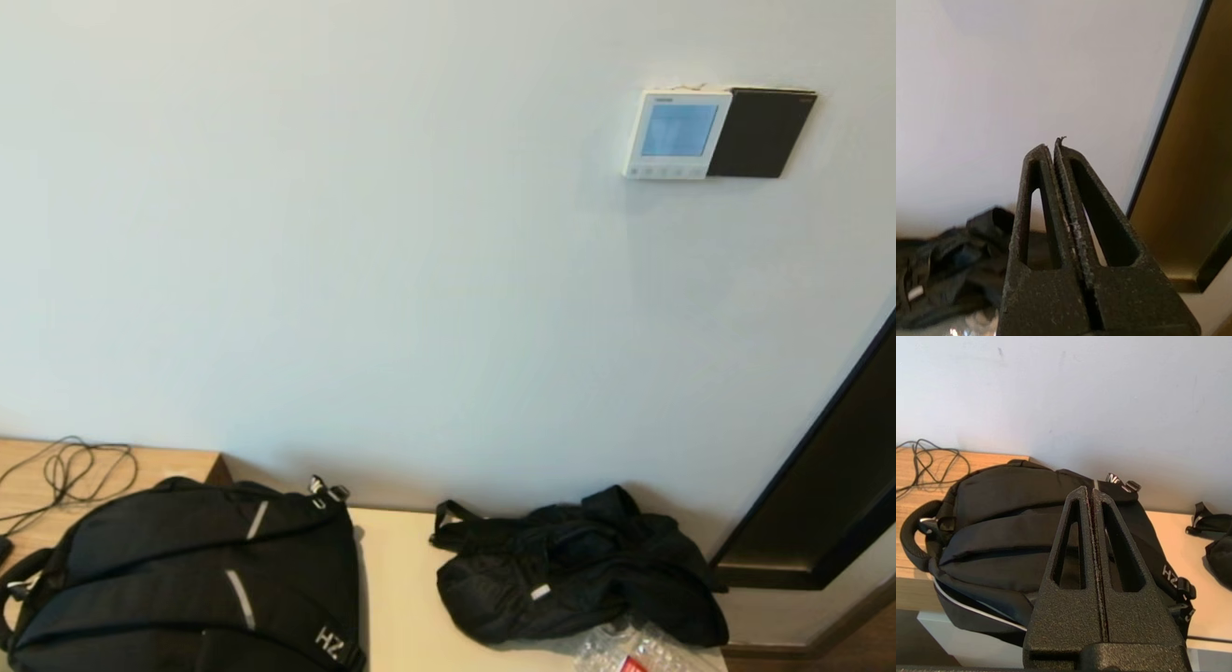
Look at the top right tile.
Need depth of the black bag @ <934, 272> from the camera. (in inches) Leave out the unit.
27.9
Need depth of the spot at pixel <1055, 2> from the camera. (in inches) Leave out the unit.
20.4
Order the spot at pixel <910, 151> and the spot at pixel <1195, 199> by distance to the camera: which is closest?
spot at pixel <910, 151>
At what distance from the camera does the spot at pixel <1124, 287> appear (inches)? Leave out the unit.
3.1
